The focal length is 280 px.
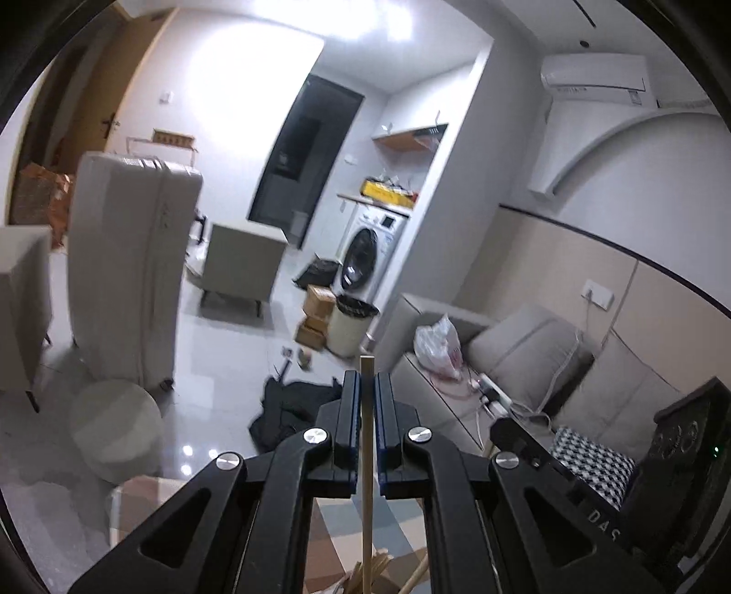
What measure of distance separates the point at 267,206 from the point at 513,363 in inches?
113.25

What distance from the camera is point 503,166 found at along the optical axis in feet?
4.811

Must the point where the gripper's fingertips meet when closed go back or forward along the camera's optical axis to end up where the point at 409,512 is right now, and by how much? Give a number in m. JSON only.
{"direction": "forward", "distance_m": 0.249}

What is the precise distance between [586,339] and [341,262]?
1.799 meters

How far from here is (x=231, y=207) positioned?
215.2 centimetres

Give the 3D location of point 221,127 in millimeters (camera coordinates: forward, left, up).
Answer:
(1771, 1211, 1554)

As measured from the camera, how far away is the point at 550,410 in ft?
2.790

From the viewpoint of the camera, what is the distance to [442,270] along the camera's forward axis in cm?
165.7

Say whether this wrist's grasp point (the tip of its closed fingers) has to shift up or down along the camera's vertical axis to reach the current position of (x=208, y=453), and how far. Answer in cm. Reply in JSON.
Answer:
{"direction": "down", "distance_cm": 37.7}

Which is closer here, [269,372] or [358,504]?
[358,504]

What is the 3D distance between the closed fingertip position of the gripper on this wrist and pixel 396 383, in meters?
0.941

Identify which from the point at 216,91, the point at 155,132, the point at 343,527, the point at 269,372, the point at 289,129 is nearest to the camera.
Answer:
the point at 343,527

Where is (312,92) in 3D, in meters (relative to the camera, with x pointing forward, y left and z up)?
(2.372, 0.579, 2.412)

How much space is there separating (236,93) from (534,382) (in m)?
2.833

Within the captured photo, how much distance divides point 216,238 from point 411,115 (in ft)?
6.797

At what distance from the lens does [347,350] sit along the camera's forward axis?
4.903ft

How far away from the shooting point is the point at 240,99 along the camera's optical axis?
1715mm

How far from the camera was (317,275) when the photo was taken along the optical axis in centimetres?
211.8

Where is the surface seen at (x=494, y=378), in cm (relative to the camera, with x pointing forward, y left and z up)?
(96.3, -48.8, -25.0)

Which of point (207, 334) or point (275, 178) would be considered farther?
point (275, 178)

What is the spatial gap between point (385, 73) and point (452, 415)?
9.969 ft

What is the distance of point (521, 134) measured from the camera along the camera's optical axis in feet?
4.553

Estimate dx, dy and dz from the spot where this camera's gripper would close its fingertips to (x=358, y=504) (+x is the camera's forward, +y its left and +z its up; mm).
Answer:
(238, 10, -269)

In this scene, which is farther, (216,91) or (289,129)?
(289,129)

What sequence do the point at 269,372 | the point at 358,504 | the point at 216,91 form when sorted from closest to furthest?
1. the point at 358,504
2. the point at 269,372
3. the point at 216,91

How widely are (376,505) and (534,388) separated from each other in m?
0.759

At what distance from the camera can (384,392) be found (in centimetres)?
10.4
